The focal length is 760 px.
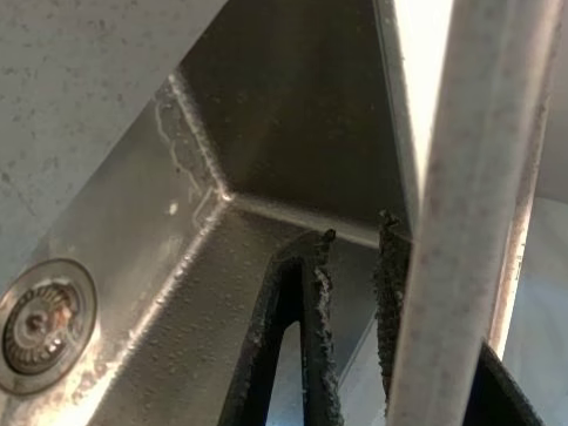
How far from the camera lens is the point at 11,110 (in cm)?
25.2

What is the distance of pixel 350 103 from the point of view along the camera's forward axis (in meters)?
0.609

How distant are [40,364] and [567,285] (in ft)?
1.723

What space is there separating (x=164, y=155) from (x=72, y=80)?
423mm

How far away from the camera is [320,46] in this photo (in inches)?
22.49

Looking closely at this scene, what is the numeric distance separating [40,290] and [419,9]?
1.173 ft

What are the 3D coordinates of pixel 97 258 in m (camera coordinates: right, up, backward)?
(-0.161, -0.040, -0.652)

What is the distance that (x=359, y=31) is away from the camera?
21.40 inches

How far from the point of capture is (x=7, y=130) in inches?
9.95

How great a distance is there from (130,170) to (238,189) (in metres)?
0.143

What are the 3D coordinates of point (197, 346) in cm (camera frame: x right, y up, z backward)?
(-8.3, -12.6, -70.5)

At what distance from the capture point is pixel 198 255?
0.757 m

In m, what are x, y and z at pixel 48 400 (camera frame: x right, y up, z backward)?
(-0.202, -0.160, -0.634)

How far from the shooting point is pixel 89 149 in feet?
0.945

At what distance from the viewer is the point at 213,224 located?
30.35 inches

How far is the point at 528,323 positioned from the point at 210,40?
423mm

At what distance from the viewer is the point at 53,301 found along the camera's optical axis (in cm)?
61.7
